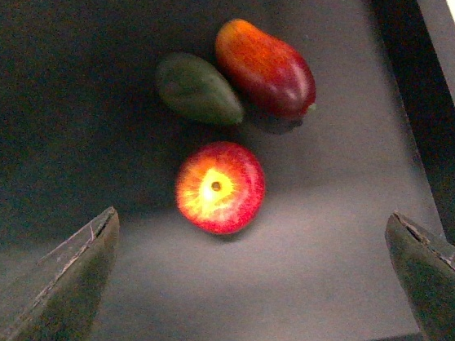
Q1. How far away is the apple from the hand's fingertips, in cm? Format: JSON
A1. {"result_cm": 15.4}

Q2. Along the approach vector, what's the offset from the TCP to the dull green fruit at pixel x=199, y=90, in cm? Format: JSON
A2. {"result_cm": 21.2}

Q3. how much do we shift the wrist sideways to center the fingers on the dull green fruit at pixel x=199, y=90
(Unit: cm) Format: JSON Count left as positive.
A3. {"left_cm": 3.3}

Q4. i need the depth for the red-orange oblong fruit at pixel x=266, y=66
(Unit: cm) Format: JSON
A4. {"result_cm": 29.8}

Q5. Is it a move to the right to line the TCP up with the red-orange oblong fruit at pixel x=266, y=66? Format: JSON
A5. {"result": true}

